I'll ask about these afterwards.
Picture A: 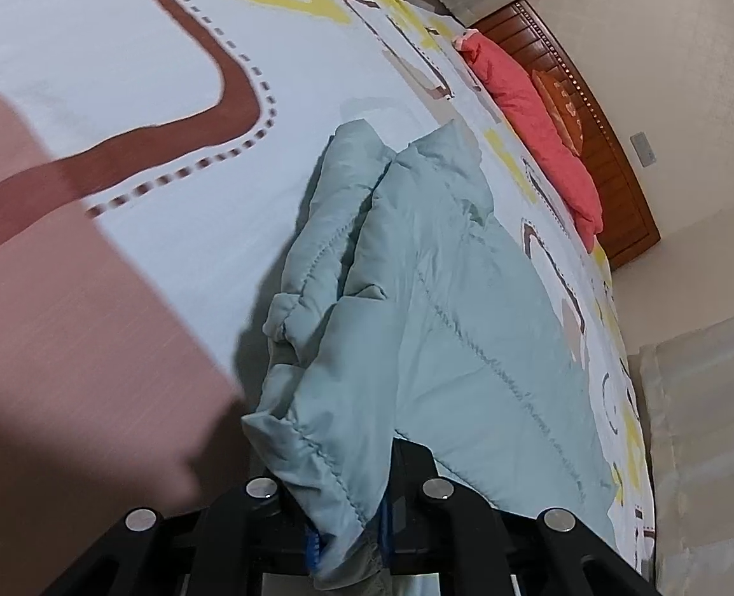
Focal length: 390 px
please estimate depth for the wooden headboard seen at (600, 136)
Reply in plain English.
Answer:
Looks like 58.3 inches.
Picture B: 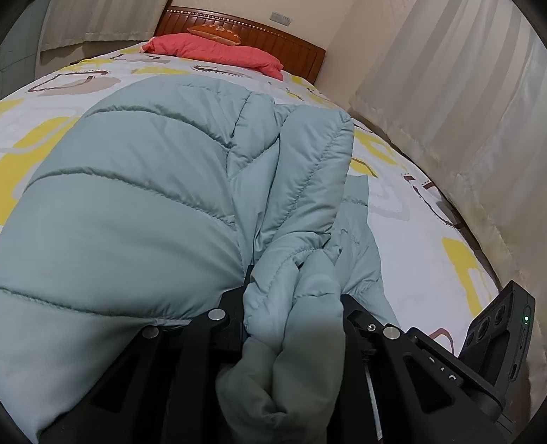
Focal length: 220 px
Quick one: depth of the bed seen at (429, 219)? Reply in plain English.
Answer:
The camera is 15.4 inches from the bed seen at (429, 219).
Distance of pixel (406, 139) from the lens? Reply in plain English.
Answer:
Looks like 26.8 inches.
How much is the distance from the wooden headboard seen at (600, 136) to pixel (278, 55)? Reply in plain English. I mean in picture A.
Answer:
~71.0 inches
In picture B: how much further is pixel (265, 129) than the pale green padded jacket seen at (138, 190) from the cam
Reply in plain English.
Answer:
Depth difference is 2.1 inches.
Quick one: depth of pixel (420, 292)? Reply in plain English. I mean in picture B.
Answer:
The camera is 8.5 inches from pixel (420, 292).
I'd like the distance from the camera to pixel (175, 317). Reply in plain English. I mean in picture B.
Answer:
3.4 inches, roughly.
